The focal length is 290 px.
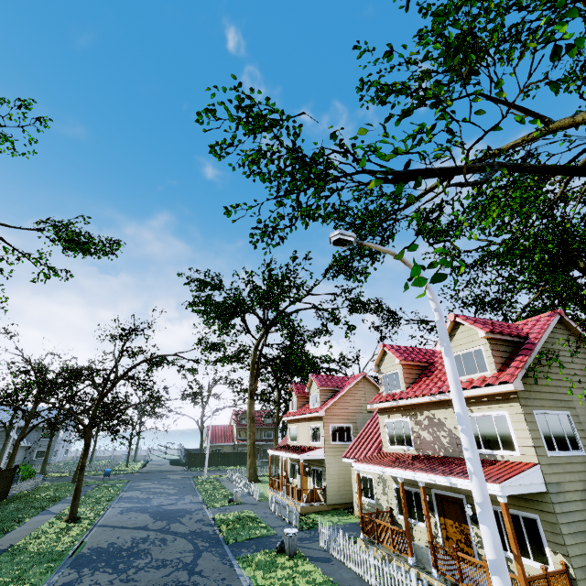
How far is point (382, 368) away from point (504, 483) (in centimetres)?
872

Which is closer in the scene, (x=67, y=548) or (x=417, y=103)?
(x=417, y=103)

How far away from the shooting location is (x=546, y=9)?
877 centimetres

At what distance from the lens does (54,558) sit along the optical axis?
513 inches

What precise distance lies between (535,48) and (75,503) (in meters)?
28.3

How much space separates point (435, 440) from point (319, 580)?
7038 mm

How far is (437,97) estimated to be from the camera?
474cm

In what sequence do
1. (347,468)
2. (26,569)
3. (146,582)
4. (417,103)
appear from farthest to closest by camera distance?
(347,468)
(26,569)
(146,582)
(417,103)

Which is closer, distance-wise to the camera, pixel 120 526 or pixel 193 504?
pixel 120 526

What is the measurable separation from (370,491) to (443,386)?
383 inches

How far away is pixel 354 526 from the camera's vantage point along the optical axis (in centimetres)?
1683

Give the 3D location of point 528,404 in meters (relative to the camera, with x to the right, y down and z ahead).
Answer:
(8.17, 3.85, 10.15)

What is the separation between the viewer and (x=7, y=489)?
2384cm

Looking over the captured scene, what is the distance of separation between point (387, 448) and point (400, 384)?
11.6 ft

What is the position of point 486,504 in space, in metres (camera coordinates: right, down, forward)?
(3.08, 3.36, 4.66)

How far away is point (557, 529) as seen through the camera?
8.59 meters

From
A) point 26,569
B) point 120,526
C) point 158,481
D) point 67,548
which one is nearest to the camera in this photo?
point 26,569

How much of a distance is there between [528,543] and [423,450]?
4.54 m

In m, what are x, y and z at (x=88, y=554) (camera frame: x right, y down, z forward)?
(-9.52, 12.16, 13.62)

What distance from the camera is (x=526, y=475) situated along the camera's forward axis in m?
8.90

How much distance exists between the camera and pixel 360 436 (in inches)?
825

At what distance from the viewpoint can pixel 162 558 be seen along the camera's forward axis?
42.9ft
